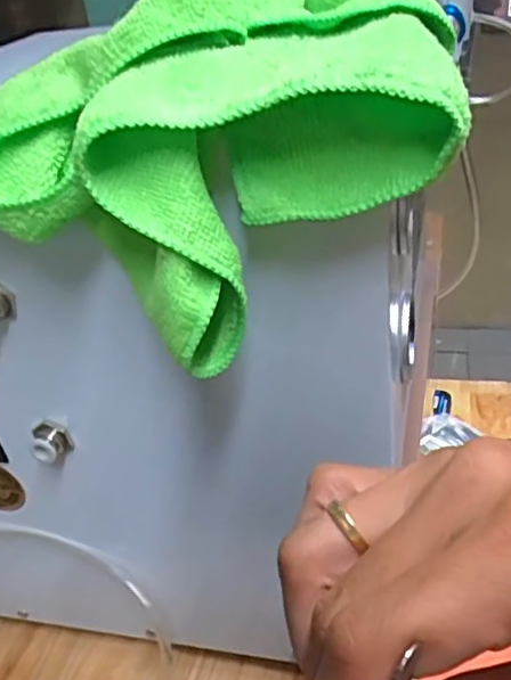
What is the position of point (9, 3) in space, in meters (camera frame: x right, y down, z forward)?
(-0.568, -0.777, 1.586)

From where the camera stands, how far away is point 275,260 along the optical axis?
23.4 centimetres

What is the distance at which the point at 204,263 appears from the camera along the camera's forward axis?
0.194 metres

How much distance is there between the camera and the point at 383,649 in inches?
5.09

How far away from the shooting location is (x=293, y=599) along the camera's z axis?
16.9 centimetres

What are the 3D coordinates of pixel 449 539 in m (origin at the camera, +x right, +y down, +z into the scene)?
(0.043, 0.044, 0.144)

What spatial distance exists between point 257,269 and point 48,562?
0.244 m

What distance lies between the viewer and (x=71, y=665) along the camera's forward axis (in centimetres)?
42.0

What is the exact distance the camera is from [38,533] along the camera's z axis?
370 millimetres

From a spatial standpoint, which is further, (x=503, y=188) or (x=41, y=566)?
(x=503, y=188)

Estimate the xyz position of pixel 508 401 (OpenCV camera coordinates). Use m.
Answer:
(0.381, 0.093, 0.985)

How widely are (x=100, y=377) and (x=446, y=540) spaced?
0.617 ft

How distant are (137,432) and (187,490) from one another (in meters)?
0.041

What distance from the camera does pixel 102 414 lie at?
308 millimetres

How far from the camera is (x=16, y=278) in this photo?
0.271m

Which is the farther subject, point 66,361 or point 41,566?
point 41,566

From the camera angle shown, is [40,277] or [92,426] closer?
[40,277]

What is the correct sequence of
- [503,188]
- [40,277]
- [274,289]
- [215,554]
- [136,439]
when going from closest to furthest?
[274,289] < [40,277] < [136,439] < [215,554] < [503,188]

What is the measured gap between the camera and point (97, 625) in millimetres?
412

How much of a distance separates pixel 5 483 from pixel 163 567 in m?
0.096

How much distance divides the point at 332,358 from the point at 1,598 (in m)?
0.298

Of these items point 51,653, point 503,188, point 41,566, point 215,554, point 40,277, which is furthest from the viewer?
point 503,188

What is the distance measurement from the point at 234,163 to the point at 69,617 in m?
0.329
